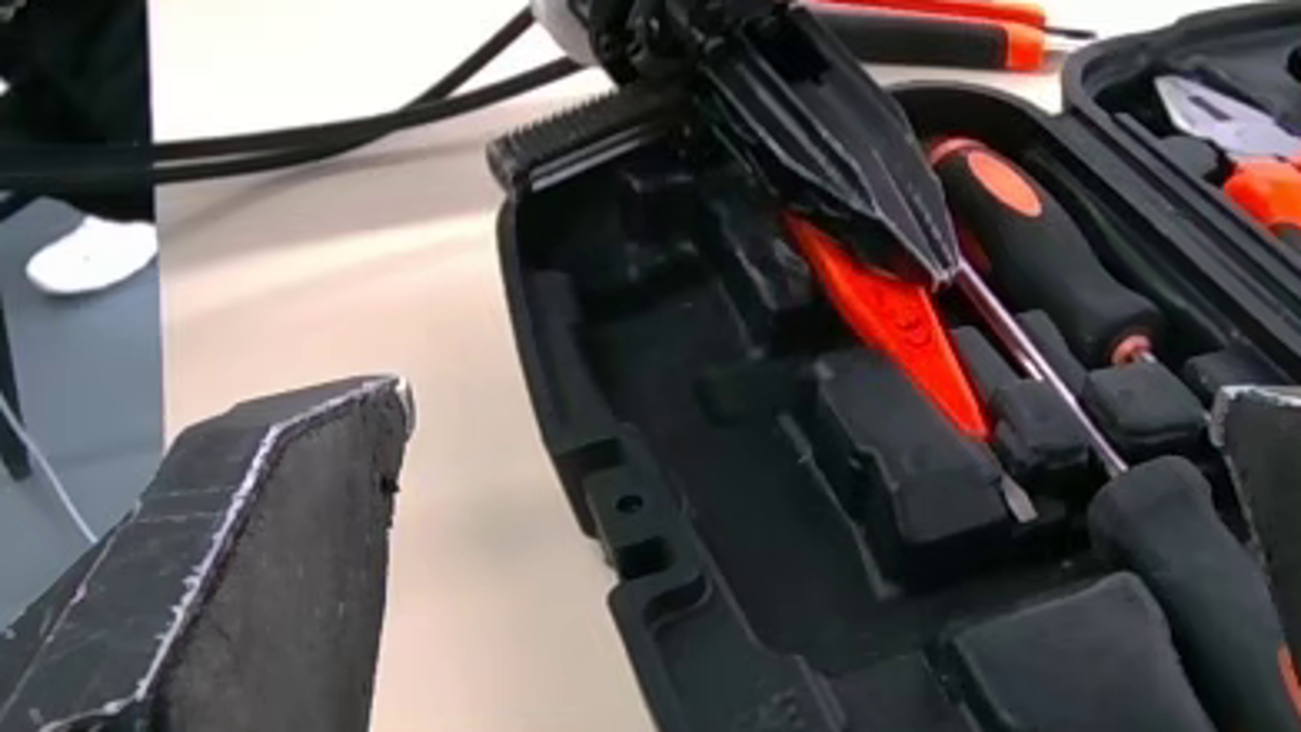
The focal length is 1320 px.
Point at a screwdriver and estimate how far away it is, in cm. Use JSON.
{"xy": [1036, 257], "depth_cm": 28.5}
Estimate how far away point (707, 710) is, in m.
0.197
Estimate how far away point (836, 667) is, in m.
0.220
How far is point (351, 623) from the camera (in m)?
0.088
